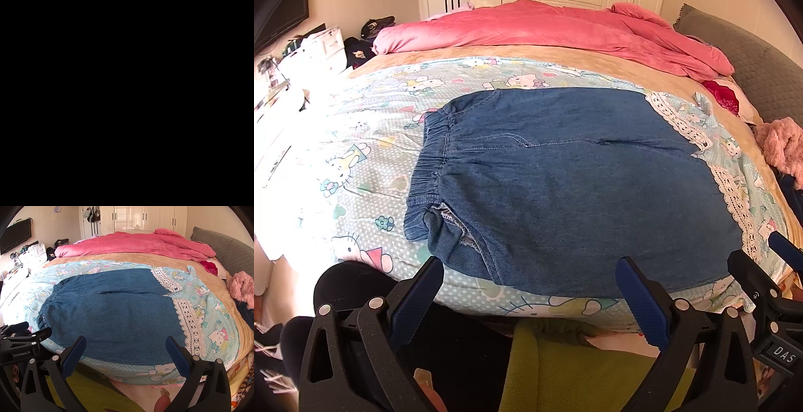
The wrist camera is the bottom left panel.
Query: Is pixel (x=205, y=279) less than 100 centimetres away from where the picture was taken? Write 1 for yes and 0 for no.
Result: 1
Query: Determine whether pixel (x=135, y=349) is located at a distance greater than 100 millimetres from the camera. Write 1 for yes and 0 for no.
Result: 1
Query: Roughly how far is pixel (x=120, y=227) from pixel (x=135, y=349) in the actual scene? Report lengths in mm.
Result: Straight line: 2892 millimetres.
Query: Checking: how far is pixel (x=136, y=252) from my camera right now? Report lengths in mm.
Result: 727 millimetres or so.
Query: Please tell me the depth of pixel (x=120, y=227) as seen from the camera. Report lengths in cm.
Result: The camera is 191.1 centimetres from pixel (x=120, y=227).
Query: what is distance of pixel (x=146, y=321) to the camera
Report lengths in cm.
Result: It's 23.5 centimetres away.
